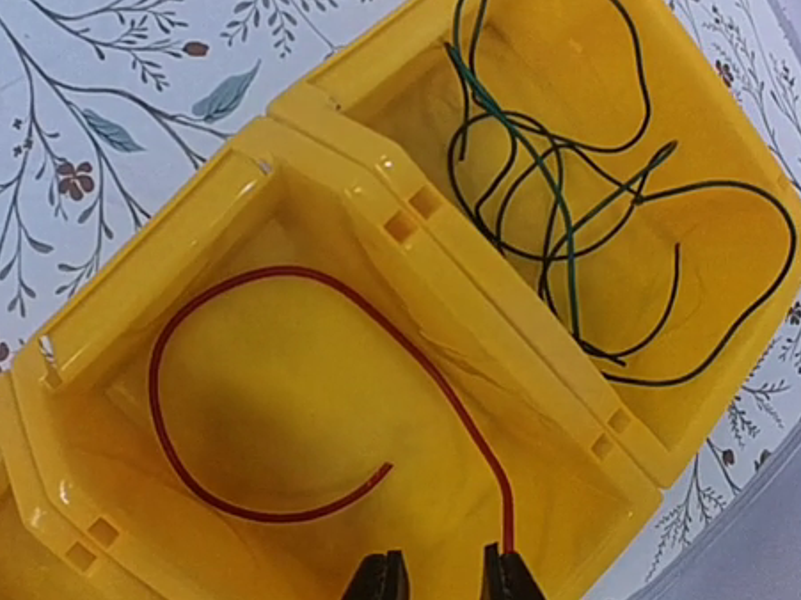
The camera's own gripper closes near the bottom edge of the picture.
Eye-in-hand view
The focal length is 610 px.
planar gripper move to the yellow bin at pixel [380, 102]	Left 0.02 m, then up 0.05 m
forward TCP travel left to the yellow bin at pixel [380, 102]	0.15 m
